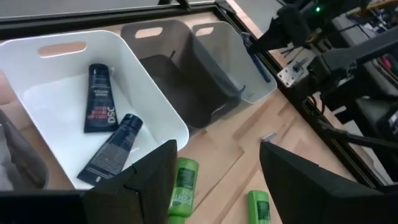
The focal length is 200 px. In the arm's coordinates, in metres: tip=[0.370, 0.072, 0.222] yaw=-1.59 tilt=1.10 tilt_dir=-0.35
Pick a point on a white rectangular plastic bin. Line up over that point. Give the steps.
White rectangular plastic bin: at (149, 106)
Where the gripper would land: (117, 215)
Error right in the image ≈ -0.001 m
Error up in the image ≈ 0.140 m
Image right, in the arm's axes = (cos(yaw), sin(yaw)) = (cos(-1.59), sin(-1.59)) = (-0.019, -1.000)
Image up, in the arm's axes = (-sin(yaw), cos(yaw)) = (1.000, -0.019)
Move = error right × image right + error up × image up = -0.001 × (-0.019, -1.000) + 0.140 × (1.000, -0.019) = (0.140, -0.002) m
Goal = tip + move = (0.370, 0.072) + (0.140, -0.002) = (0.510, 0.070) m
Length of the move = √(0.140² + (-0.002)²) = 0.140 m
Lined up before the move (within 0.02 m)? 0.140 ≥ 0.02, so no
